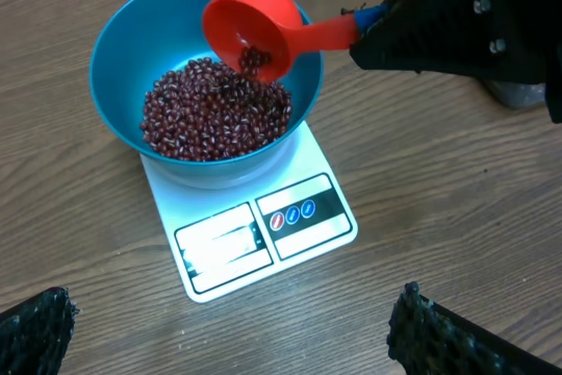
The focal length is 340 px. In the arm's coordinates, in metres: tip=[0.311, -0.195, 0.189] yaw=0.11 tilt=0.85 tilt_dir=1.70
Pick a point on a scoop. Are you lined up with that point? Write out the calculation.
Scoop: pixel (260, 24)
Where the gripper would land if it went straight down: (238, 320)
Offset right in the picture ≈ 0.012 m
Offset up in the picture ≈ 0.162 m
Picture right, in the arm's axes = (cos(yaw), sin(yaw)) = (cos(0.11), sin(0.11)) = (0.994, 0.110)
Picture up, in the arm's axes = (-sin(yaw), cos(yaw)) = (-0.110, 0.994)
Move = offset right · picture right + offset up · picture up = 0.012 · (0.994, 0.110) + 0.162 · (-0.110, 0.994) = (-0.006, 0.162) m
Target = tip + move = (0.311, -0.195) + (-0.006, 0.162) = (0.305, -0.033) m
Distance to move = √((-0.006)² + 0.162²) = 0.162 m
Lined up (within 0.02 m)? 0.162 ≥ 0.02, so no
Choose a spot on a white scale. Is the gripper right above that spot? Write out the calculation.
White scale: pixel (253, 227)
Where the gripper would land if it went straight down: (238, 320)
Offset right in the picture ≈ 0.011 m
Offset up in the picture ≈ 0.071 m
Picture right, in the arm's axes = (cos(yaw), sin(yaw)) = (cos(0.11), sin(0.11)) = (0.994, 0.110)
Picture up, in the arm's axes = (-sin(yaw), cos(yaw)) = (-0.110, 0.994)
Move = offset right · picture right + offset up · picture up = 0.011 · (0.994, 0.110) + 0.071 · (-0.110, 0.994) = (0.003, 0.072) m
Target = tip + move = (0.311, -0.195) + (0.003, 0.072) = (0.314, -0.123) m
Distance to move = √(0.003² + 0.072²) = 0.072 m
Lined up (within 0.02 m)? 0.072 ≥ 0.02, so no
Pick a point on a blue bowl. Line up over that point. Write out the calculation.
Blue bowl: pixel (151, 36)
Where the gripper would land if it went straight down: (238, 320)
Offset right in the picture ≈ -0.076 m
Offset up in the picture ≈ 0.222 m
Picture right, in the arm's axes = (cos(yaw), sin(yaw)) = (cos(0.11), sin(0.11)) = (0.994, 0.110)
Picture up, in the arm's axes = (-sin(yaw), cos(yaw)) = (-0.110, 0.994)
Move = offset right · picture right + offset up · picture up = -0.076 · (0.994, 0.110) + 0.222 · (-0.110, 0.994) = (-0.100, 0.212) m
Target = tip + move = (0.311, -0.195) + (-0.100, 0.212) = (0.211, 0.017) m
Distance to move = √((-0.100)² + 0.212²) = 0.234 m
Lined up before the move (within 0.02 m)? 0.234 ≥ 0.02, so no
